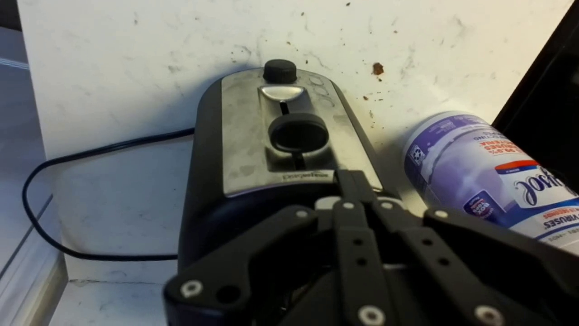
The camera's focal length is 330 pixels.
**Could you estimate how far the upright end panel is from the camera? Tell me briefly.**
Roughly 22.6 cm.

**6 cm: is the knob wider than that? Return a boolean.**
False

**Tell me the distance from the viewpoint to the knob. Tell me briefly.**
27.6 cm, roughly.

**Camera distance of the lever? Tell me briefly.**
About 20.6 cm from the camera.

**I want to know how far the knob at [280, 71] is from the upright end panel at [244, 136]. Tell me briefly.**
Somewhere around 7.9 cm.

